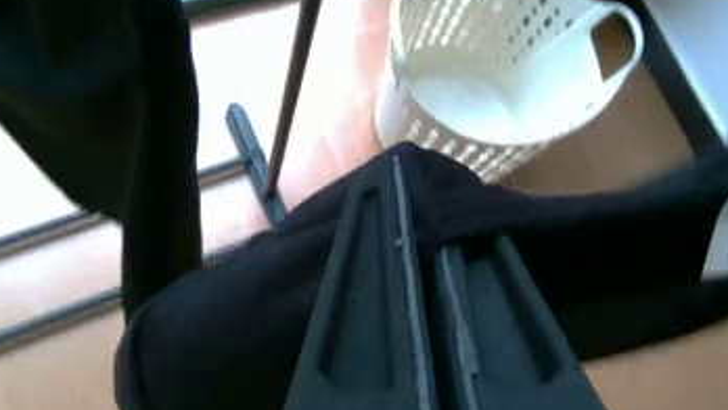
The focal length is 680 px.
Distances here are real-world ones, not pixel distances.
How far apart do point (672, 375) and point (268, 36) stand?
1153 mm

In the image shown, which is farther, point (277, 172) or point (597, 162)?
point (597, 162)

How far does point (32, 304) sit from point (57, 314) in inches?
2.14

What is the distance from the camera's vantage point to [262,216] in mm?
1376

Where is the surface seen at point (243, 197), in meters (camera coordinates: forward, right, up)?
(1.384, -0.244, 0.015)

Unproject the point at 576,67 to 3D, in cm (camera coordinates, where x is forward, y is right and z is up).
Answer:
(138.6, 43.4, 28.0)

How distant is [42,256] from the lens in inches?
50.46

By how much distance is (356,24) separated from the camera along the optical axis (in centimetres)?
158.7

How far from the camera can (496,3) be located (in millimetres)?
1432

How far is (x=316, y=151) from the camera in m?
1.46

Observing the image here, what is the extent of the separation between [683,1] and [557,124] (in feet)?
1.72

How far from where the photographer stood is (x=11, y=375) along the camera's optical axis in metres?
1.21

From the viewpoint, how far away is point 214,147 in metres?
1.41

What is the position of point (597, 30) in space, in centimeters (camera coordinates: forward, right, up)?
(138.8, 47.7, 35.7)

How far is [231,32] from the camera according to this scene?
4.965 feet

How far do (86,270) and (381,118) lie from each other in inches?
25.68

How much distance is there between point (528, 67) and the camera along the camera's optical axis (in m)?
1.51

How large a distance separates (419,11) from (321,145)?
345 millimetres

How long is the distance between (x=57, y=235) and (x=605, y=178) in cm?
120.0
